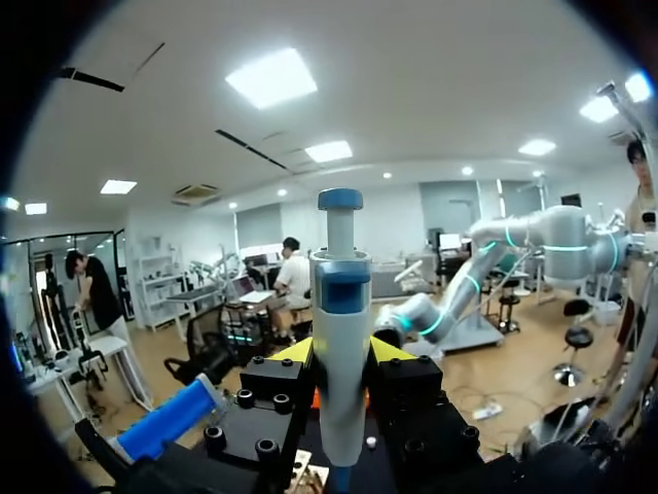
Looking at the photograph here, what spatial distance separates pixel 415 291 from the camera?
6.150ft

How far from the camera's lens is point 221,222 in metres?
5.50

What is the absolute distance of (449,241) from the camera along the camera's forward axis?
15.312ft

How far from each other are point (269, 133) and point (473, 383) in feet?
10.86

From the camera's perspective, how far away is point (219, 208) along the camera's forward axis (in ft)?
15.90

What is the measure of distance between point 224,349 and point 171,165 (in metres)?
2.55

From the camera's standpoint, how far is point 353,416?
86 millimetres

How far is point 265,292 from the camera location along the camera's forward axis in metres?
2.45

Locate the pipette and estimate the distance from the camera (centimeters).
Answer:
[341,340], 8.4 centimeters

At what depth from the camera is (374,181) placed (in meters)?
4.67

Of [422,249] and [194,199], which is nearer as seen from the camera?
[194,199]

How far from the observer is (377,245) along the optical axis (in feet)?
16.88

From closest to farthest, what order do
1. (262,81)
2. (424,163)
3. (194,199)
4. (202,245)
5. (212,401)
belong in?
(212,401) < (262,81) < (424,163) < (194,199) < (202,245)

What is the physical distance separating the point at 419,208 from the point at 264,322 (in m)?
4.22

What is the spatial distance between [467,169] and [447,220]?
1.44 metres

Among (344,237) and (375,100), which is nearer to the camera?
(344,237)

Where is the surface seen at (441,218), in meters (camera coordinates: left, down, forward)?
(-2.485, -0.957, 4.886)

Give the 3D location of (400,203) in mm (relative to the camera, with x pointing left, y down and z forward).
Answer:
(-1455, -1312, 5011)
